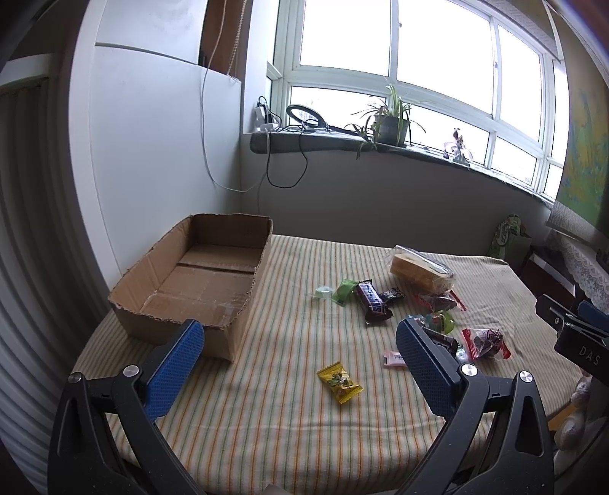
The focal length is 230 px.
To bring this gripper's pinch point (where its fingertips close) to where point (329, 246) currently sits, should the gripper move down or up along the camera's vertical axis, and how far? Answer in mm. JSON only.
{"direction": "up", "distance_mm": 48}

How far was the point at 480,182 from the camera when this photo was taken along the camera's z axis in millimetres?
708

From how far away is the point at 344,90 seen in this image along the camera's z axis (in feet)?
4.043

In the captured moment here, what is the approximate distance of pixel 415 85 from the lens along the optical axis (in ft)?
3.735

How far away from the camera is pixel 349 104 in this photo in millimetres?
1289

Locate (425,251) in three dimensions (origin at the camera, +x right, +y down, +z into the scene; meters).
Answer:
(0.518, -0.008, 0.872)

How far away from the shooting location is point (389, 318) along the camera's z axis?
1.003 ft

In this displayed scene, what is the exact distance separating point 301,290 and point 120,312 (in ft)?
0.828

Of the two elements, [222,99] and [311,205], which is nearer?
[222,99]

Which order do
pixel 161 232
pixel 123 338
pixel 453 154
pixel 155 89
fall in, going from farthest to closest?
1. pixel 453 154
2. pixel 161 232
3. pixel 155 89
4. pixel 123 338

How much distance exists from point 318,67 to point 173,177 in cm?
131.5

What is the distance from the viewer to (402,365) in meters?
0.234

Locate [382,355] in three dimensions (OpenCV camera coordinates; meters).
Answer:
(0.098, 0.123, 0.248)

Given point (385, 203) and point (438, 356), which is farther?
point (385, 203)

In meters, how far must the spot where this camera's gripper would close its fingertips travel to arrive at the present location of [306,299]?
0.205

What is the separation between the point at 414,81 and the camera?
1.139m

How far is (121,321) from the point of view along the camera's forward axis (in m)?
0.215

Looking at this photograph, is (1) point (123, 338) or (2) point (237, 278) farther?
(2) point (237, 278)

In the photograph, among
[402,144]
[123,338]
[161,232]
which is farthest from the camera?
[402,144]

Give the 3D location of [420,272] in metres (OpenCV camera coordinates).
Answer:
(0.186, 0.031, 0.330)

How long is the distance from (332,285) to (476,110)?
1.821 meters

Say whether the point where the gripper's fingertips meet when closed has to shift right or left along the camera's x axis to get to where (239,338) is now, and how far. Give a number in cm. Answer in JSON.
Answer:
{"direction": "left", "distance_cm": 6.5}

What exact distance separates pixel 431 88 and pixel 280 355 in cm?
181.2

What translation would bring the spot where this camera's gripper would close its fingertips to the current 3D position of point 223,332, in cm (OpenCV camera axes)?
(-7.0, 3.8, 6.7)

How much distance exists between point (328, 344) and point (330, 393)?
0.065 m

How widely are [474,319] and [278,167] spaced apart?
0.737 m

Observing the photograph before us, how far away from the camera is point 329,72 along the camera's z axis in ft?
3.809
